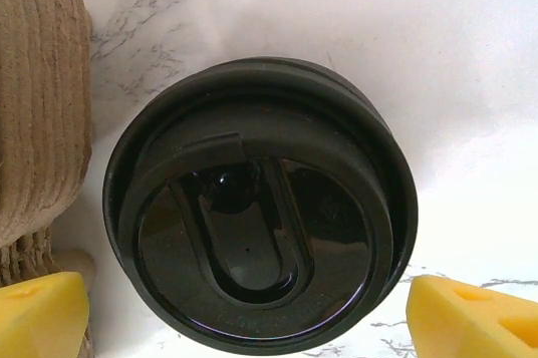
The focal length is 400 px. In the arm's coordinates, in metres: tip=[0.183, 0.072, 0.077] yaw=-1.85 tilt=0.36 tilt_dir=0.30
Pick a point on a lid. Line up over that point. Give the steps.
Lid: pixel (260, 204)
Spot straight below the gripper: (256, 267)
Offset right in the picture ≈ 0.001 m
Offset up in the picture ≈ 0.018 m
Picture right, in the arm's axes = (cos(yaw), sin(yaw)) = (cos(-1.85), sin(-1.85)) = (-0.276, -0.961)
Picture up, in the arm's axes = (-sin(yaw), cos(yaw)) = (0.961, -0.276)
Move = offset right * picture right + offset up * picture up = 0.001 * (-0.276, -0.961) + 0.018 * (0.961, -0.276) = (0.017, -0.006) m
New position = tip + move = (0.183, 0.072) + (0.017, -0.006) = (0.200, 0.066) m
Distance to move = sqrt(0.017^2 + (-0.006)^2) = 0.018 m
Lined up before moving (within 0.02 m)? 0.018 < 0.02, so yes
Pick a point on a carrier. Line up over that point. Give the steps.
Carrier: pixel (14, 99)
Spot straight below the gripper: (256, 267)
Offset right in the picture ≈ -0.057 m
Offset up in the picture ≈ 0.045 m
Picture right, in the arm's axes = (cos(yaw), sin(yaw)) = (cos(-1.85), sin(-1.85)) = (-0.276, -0.961)
Picture up, in the arm's axes = (-sin(yaw), cos(yaw)) = (0.961, -0.276)
Move = offset right * picture right + offset up * picture up = -0.057 * (-0.276, -0.961) + 0.045 * (0.961, -0.276) = (0.059, 0.042) m
New position = tip + move = (0.183, 0.072) + (0.059, 0.042) = (0.242, 0.114) m
Distance to move = sqrt(0.059^2 + 0.042^2) = 0.072 m
Lined up before moving (within 0.02 m)? 0.072 >= 0.02, so no
